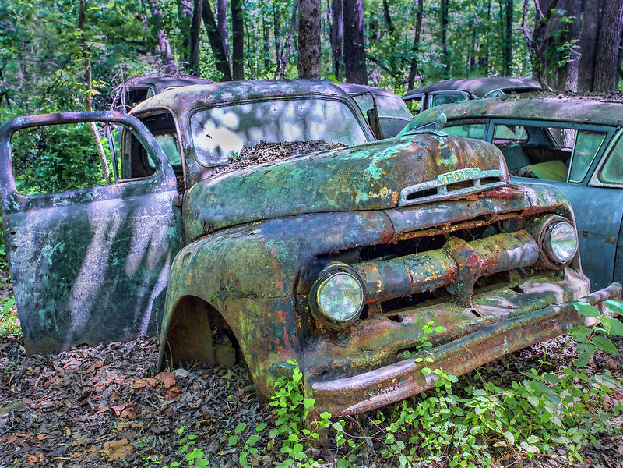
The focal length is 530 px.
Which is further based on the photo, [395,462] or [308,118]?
[308,118]

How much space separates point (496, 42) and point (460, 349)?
18.0 meters

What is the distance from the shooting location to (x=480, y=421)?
2.60 meters

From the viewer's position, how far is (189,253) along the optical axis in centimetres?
288

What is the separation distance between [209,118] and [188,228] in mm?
831

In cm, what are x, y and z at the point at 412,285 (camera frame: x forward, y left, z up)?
(255, -49, -25)

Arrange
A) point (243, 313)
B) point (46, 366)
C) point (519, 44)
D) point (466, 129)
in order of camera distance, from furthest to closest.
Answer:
point (519, 44) > point (466, 129) > point (46, 366) > point (243, 313)

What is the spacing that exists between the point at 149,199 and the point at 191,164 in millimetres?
362

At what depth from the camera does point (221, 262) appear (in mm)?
2570

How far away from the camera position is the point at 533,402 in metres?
2.48

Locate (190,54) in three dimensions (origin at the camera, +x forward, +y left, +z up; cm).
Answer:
(1594, 361, 535)

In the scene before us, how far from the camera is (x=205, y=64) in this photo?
18.6 meters

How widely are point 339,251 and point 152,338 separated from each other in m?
1.80

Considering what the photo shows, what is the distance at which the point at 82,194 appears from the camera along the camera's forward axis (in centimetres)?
353

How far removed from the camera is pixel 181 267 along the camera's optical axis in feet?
9.44

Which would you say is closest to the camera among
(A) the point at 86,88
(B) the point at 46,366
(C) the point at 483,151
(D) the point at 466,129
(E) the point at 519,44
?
(C) the point at 483,151

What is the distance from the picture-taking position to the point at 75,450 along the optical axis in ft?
9.04

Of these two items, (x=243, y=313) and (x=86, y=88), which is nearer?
(x=243, y=313)

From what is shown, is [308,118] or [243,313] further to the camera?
[308,118]

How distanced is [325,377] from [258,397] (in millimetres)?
613

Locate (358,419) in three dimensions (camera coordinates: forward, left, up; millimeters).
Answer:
(2616, -233, -912)

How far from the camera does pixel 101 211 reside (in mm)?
3510

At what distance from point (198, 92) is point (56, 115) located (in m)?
0.94
